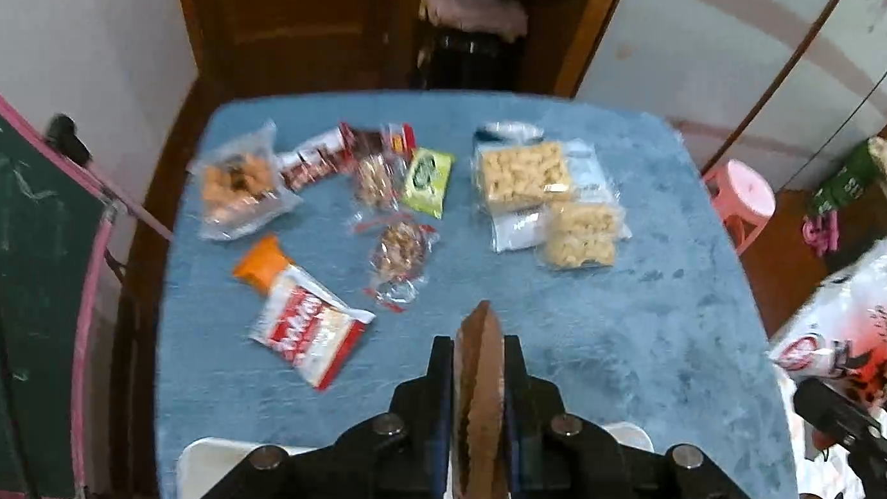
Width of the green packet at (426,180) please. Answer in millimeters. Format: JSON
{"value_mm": 42}
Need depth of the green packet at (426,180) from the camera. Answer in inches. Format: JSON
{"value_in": 15.7}
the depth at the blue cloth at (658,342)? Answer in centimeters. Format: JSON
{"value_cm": 36.9}
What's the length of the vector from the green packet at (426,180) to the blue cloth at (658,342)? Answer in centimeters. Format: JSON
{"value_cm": 29.4}
